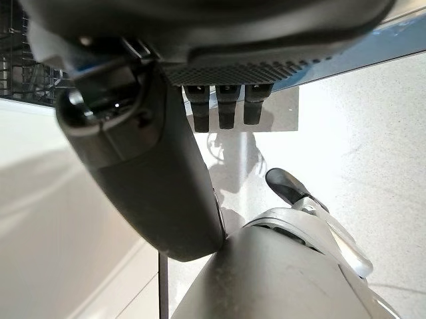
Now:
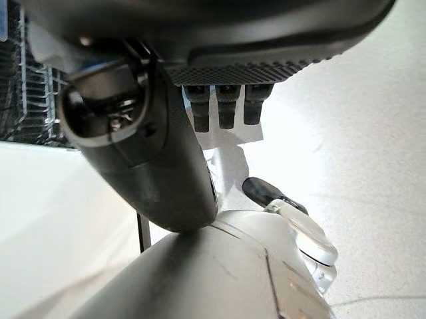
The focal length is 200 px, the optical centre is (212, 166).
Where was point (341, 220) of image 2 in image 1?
[366, 228]
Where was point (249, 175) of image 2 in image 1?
[277, 166]
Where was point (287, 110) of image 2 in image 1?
[333, 102]
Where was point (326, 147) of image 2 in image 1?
[368, 149]
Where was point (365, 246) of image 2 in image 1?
[385, 257]
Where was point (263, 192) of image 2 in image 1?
[288, 186]
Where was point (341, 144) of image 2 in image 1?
[385, 148]
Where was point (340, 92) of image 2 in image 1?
[398, 89]
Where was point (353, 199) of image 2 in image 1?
[385, 208]
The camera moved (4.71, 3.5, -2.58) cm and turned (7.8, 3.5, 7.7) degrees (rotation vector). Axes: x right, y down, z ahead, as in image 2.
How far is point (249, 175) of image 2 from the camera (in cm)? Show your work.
Same point in image 1: (277, 166)
Lens distortion: small
Corrected for the turn = (277, 166) rotated by (-7.8, -3.5, -7.7) degrees = (265, 185)
Disparity in x = 265 - 249 = 16 px
Pixels from centre = 265 - 212 = 53 px
Depth = (focal length × move right - pixels from centre × move ahead) / disparity = (200 × 4.71 - 53 × (-2.58)) / 16 = (942 - (-136.74)) / 16 = 1078.74 / 16 = 67.4 cm
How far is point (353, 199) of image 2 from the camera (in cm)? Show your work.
Same point in image 1: (385, 208)
Lens distortion: small
Corrected for the turn = (385, 208) rotated by (-7.8, -3.5, -7.7) degrees = (375, 212)
Disparity in x = 375 - 353 = 22 px
Pixels from centre = 375 - 212 = 163 px
Depth = (focal length × move right - pixels from centre × move ahead) / disparity = (200 × 4.71 - 163 × (-2.58)) / 22 = (942 - (-420.54)) / 22 = 1362.54 / 22 = 61.9 cm
